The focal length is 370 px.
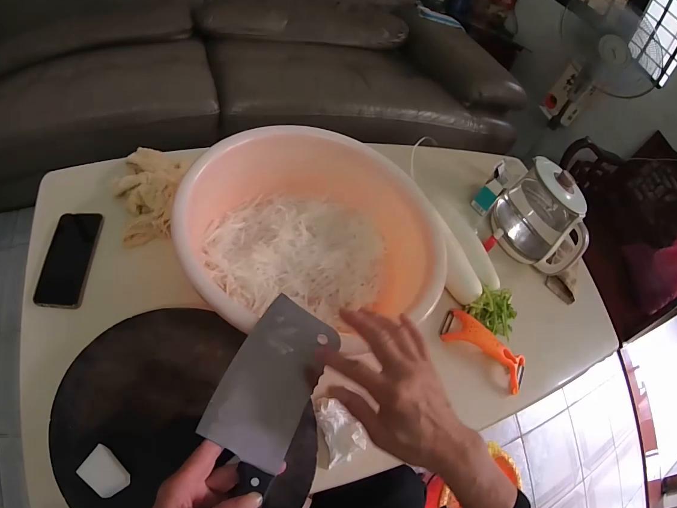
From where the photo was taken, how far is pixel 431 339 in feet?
1.808

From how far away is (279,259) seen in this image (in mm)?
507

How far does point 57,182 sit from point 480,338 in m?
0.751

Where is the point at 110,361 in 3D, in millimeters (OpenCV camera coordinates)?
(-257, 120, 351)

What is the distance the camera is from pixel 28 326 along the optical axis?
1.194ft

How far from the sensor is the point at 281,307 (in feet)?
1.232

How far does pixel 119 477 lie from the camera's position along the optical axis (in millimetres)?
262

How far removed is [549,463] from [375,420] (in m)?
1.173

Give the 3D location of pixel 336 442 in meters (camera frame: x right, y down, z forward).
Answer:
(0.005, 0.226, 0.409)

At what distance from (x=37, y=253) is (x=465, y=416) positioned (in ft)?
2.296

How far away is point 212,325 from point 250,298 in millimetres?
64

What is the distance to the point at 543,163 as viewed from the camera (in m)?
0.638

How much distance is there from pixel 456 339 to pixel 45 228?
2.220 ft

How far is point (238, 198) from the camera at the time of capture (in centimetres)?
55.7

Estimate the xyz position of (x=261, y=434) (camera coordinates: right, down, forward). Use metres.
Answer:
(-0.061, 0.150, 0.277)

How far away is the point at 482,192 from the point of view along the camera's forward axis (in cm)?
75.6

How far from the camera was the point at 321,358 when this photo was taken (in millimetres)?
352
